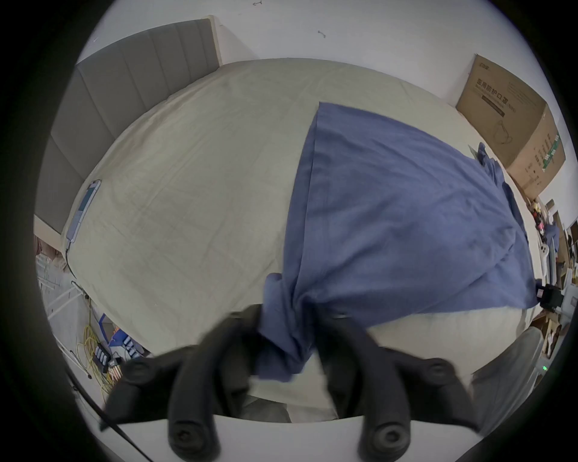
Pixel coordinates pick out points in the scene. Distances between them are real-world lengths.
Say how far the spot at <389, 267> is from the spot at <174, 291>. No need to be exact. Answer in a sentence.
Between the spot at <389, 267> and the spot at <174, 291>, the distance is 21 cm.
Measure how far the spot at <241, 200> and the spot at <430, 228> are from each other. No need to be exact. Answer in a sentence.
The distance separating the spot at <241, 200> and the spot at <430, 228> is roughly 23 cm.
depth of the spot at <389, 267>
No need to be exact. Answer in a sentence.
The spot at <389, 267> has a depth from the camera of 15 cm.
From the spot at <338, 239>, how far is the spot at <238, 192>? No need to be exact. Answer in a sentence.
Measured in 3D, the distance from the spot at <338, 239> to the spot at <238, 192> is 11 cm.
